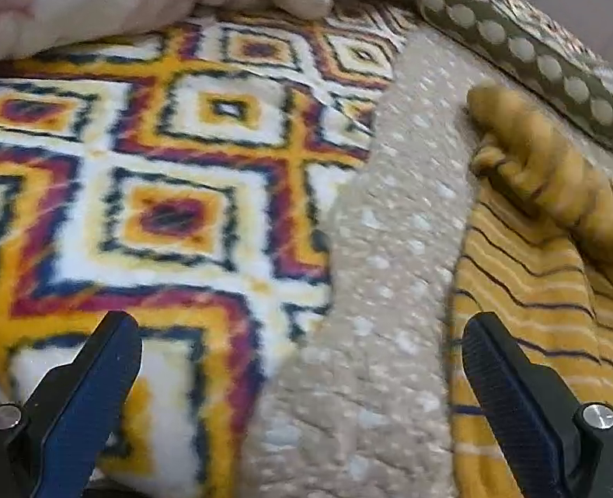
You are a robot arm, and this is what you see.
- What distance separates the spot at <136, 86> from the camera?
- Roughly 322 mm.
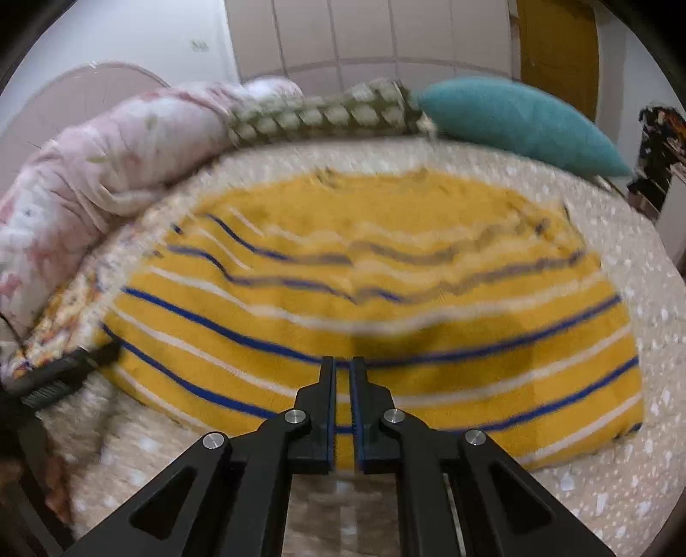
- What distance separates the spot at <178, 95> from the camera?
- Roughly 382 mm.
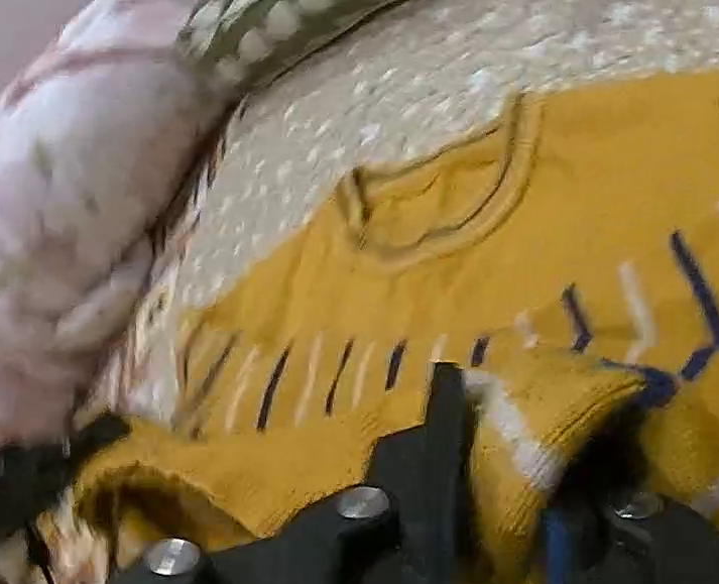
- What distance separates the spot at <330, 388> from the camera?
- Roughly 269 mm.
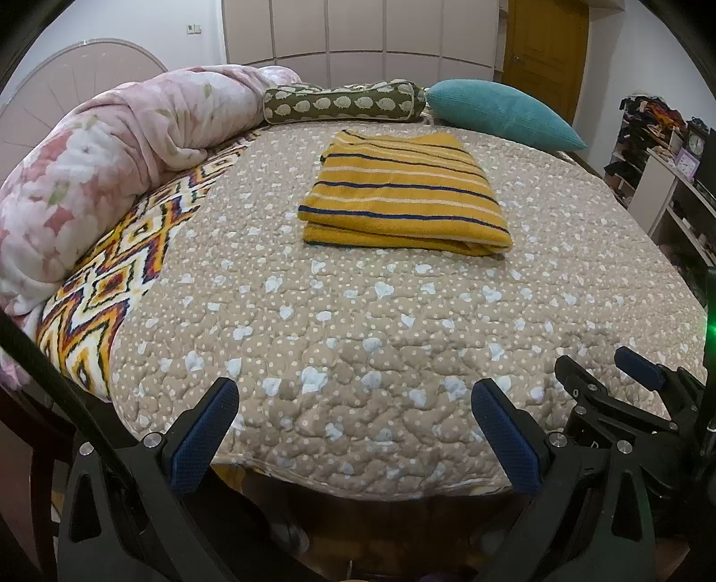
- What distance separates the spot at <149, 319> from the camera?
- Roughly 195 mm.
